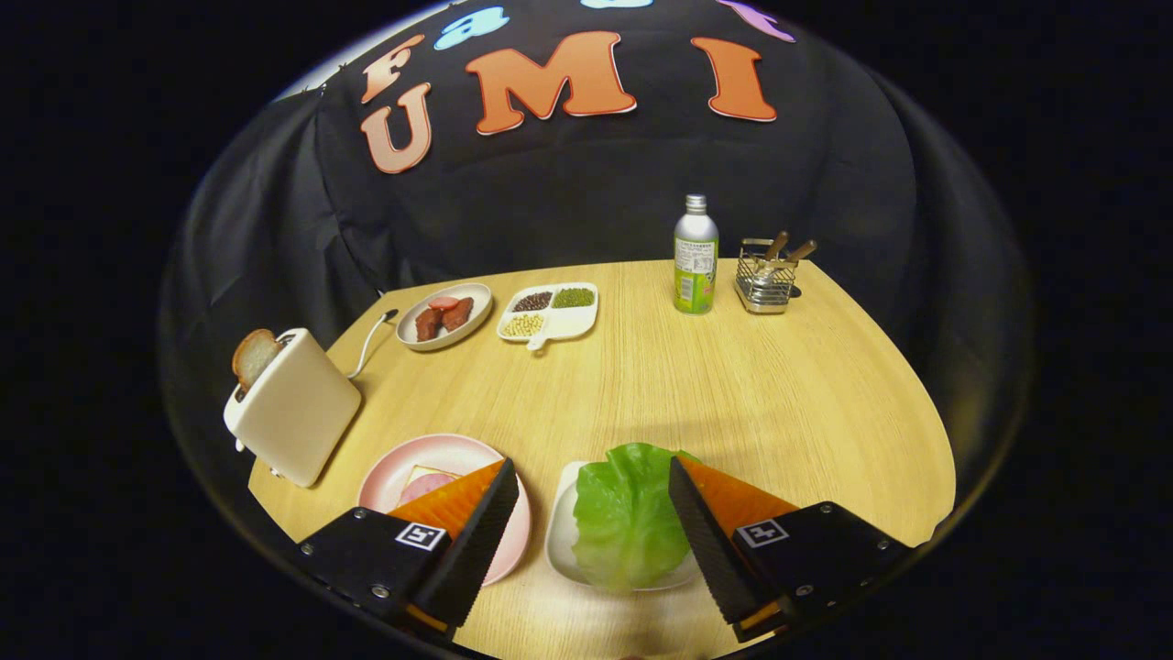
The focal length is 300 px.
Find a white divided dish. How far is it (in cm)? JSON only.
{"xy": [549, 313], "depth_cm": 47.0}
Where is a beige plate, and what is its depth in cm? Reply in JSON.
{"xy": [444, 316], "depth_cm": 51.5}
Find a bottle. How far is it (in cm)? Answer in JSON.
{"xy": [696, 258], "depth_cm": 36.6}
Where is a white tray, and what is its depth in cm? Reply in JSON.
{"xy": [559, 541], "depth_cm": 19.1}
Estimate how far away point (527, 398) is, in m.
0.351
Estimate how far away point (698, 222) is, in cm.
34.0
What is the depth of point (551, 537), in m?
0.194
